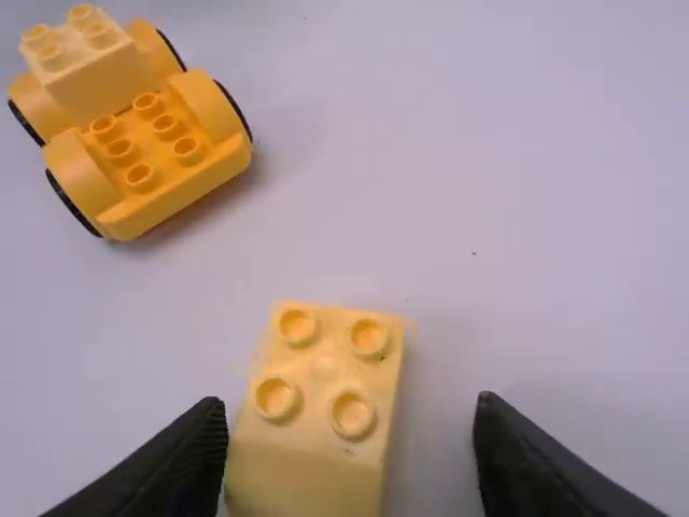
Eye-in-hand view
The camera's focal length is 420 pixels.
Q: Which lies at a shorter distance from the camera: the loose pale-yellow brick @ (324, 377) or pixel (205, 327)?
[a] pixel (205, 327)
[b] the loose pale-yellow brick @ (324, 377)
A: [b] the loose pale-yellow brick @ (324, 377)
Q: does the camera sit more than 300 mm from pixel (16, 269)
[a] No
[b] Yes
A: [a] No
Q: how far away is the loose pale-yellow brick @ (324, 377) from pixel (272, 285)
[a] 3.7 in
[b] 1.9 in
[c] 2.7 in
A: [b] 1.9 in
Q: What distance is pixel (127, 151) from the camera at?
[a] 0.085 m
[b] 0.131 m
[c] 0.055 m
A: [b] 0.131 m
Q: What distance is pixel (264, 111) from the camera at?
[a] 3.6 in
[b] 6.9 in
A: [b] 6.9 in
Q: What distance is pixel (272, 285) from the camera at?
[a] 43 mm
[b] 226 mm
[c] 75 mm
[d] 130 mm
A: [d] 130 mm
